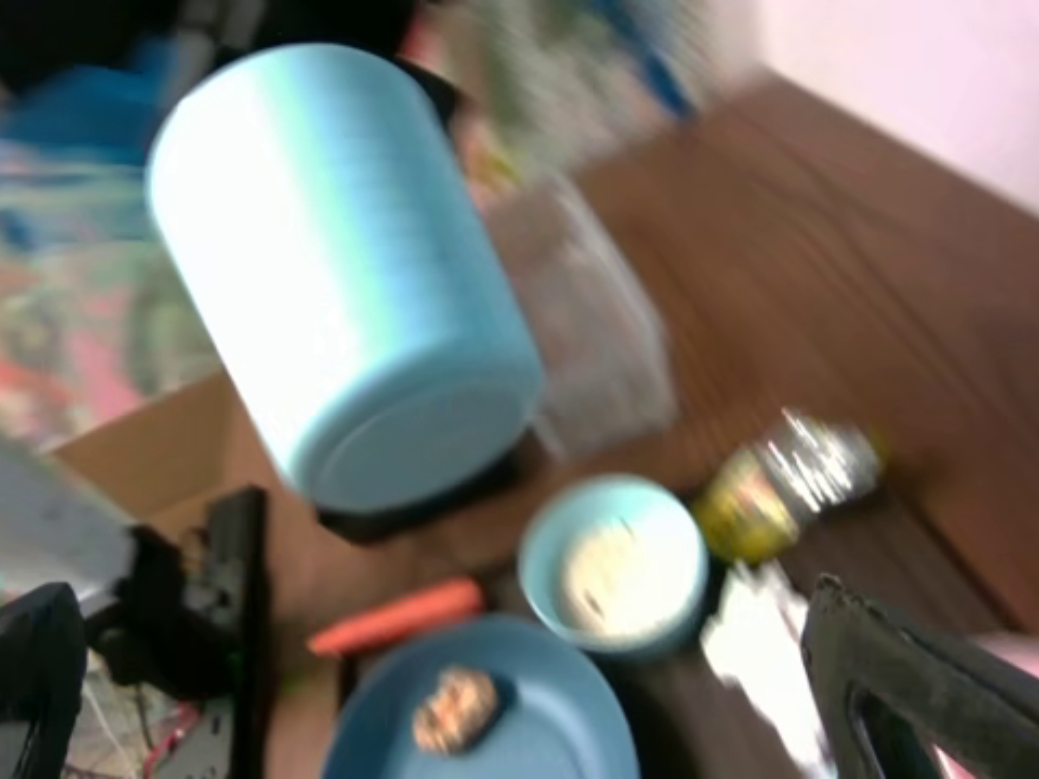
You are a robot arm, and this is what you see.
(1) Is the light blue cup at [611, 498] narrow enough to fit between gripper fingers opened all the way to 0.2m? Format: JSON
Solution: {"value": true}
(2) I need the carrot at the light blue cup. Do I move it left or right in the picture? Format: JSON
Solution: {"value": "right"}
